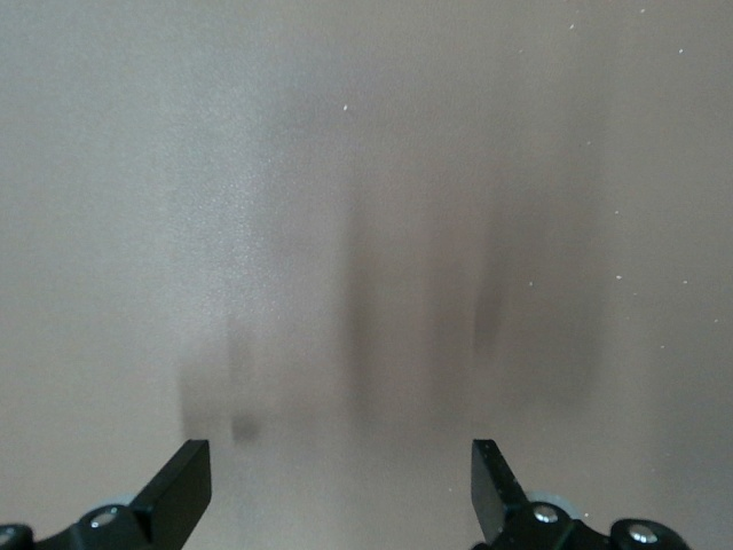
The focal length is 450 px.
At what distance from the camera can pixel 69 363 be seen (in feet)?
0.534

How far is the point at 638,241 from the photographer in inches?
6.78

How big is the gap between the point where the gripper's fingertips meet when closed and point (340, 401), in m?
0.017

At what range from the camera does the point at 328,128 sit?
6.23 inches

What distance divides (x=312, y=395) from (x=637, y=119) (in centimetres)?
16.2

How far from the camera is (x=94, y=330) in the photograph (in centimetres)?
16.2

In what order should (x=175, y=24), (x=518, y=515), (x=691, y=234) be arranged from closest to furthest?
(x=518, y=515), (x=175, y=24), (x=691, y=234)

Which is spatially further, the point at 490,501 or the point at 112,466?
the point at 112,466

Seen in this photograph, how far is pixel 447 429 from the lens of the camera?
176 mm

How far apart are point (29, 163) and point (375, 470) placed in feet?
0.556

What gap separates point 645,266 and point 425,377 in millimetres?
97

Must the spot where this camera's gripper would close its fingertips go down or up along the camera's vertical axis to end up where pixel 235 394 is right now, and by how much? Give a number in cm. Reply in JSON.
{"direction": "up", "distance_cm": 1.9}

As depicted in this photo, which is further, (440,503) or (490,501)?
(440,503)

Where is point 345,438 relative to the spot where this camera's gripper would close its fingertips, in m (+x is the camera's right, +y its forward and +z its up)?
(0.001, 0.010, 0.000)

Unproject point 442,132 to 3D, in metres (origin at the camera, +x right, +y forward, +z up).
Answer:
(0.026, 0.161, 0.054)

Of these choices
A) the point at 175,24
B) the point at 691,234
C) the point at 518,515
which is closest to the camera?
the point at 518,515

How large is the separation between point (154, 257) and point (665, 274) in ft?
0.644

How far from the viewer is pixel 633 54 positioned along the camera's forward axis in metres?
0.163

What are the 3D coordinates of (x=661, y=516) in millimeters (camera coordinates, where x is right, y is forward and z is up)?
(124, 188, -101)

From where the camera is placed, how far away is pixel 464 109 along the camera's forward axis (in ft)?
0.527

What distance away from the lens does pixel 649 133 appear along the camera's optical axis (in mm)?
167

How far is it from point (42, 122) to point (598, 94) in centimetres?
19.9

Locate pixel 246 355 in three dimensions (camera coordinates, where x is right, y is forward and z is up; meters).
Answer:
(-0.046, 0.167, -0.029)

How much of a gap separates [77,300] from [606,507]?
22.6 cm

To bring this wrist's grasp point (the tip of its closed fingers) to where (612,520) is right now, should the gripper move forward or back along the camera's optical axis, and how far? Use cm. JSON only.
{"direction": "forward", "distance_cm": 2.3}

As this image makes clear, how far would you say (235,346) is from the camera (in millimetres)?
166

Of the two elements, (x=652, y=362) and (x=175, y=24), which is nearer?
(x=175, y=24)
